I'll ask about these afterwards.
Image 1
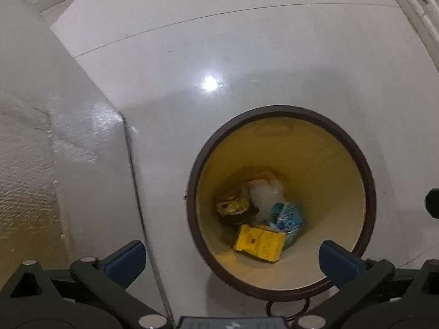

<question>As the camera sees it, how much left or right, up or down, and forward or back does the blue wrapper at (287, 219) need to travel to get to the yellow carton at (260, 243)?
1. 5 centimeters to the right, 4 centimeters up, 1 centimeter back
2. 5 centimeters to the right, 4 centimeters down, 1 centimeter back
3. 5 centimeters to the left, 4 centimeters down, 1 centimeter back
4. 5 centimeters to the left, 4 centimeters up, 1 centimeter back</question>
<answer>3</answer>
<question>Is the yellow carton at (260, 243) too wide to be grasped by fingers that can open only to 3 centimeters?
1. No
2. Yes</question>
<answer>2</answer>
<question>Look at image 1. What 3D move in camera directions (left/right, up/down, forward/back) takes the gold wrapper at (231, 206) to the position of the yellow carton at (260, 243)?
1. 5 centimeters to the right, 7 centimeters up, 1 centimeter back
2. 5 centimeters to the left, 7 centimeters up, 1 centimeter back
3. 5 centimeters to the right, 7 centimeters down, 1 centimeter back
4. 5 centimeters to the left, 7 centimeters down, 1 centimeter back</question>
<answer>3</answer>
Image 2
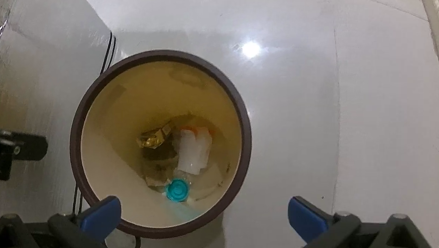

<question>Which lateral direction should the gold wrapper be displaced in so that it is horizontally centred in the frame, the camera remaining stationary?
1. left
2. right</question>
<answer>2</answer>
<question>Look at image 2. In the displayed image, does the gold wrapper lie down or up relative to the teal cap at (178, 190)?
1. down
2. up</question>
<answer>2</answer>
